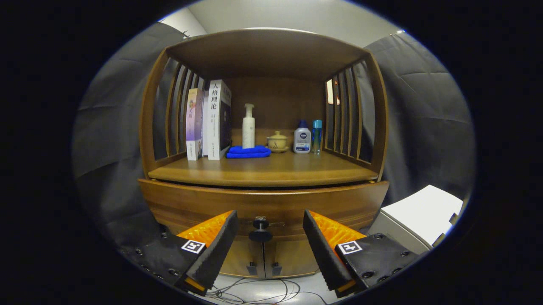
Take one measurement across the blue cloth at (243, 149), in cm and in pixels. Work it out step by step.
Actual size ≈ 12.1 cm
Endpoints: (229, 150), (268, 149)
Size in pixels = √((268 - 229)² + (150 - 149)²) = 39 px
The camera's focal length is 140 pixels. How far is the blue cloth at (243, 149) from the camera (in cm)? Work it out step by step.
Distance from the camera = focal length · actual size / size in pixels = 140 · 12.1 / 39 = 43.4 cm
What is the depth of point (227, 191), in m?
0.203
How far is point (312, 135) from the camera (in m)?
0.517
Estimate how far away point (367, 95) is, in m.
0.828
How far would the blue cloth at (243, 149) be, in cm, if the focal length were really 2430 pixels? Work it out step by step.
Distance from the camera = focal length · actual size / size in pixels = 2430 · 12.1 / 39 = 753.9 cm
